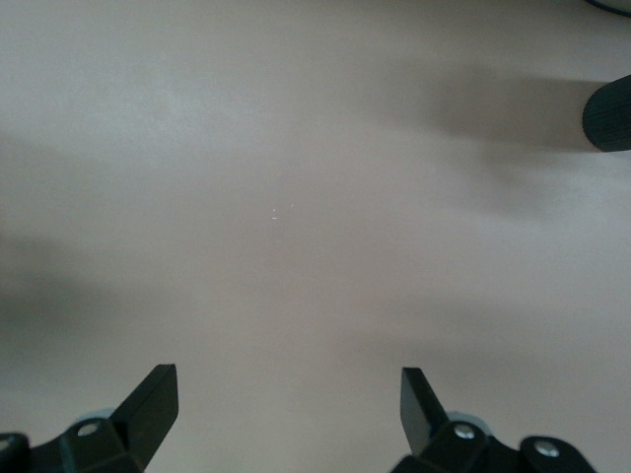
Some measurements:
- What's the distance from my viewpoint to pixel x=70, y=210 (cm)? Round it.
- 56 cm
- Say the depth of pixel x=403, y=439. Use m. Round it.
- 0.60 m
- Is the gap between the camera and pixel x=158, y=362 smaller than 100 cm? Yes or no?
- yes
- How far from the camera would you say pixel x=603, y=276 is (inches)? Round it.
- 22 in
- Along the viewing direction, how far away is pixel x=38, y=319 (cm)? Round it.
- 58 cm
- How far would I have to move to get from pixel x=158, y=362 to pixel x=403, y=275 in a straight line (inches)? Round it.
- 16 in
